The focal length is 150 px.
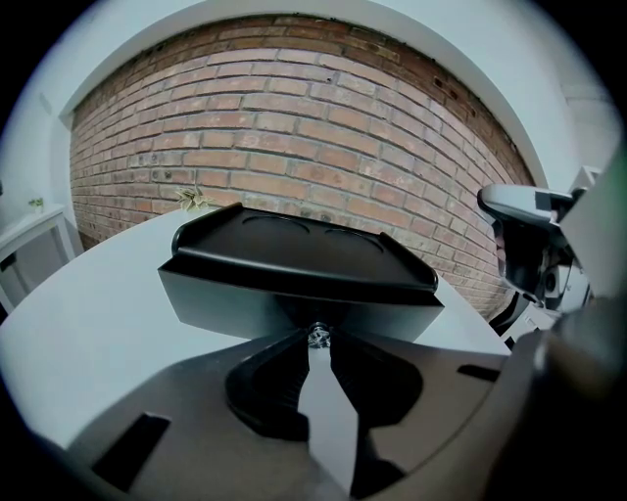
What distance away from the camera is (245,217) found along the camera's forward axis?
6.85 inches

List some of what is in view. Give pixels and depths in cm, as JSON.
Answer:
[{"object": "drawer", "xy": [294, 303], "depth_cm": 10.5}]

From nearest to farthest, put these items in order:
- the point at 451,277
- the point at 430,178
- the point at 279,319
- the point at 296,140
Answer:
the point at 279,319 → the point at 296,140 → the point at 430,178 → the point at 451,277

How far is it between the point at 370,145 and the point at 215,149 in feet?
1.468

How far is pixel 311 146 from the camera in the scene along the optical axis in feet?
1.140

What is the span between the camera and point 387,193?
15.99 inches

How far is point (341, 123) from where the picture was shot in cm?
32.1

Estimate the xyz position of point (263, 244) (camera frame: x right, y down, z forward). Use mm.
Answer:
(-49, -7, 132)

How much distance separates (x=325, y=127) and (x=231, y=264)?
41.5 centimetres

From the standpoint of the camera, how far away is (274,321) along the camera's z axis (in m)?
0.112

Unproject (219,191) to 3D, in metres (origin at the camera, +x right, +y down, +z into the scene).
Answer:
(-0.292, -0.184, 0.385)

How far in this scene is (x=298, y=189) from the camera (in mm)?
397

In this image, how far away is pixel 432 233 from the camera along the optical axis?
0.464 meters

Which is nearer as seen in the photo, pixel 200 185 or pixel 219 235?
pixel 219 235

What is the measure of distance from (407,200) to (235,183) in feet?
1.733

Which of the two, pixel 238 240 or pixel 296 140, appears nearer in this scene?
pixel 238 240

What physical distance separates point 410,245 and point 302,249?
0.498m

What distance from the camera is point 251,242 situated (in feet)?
0.426
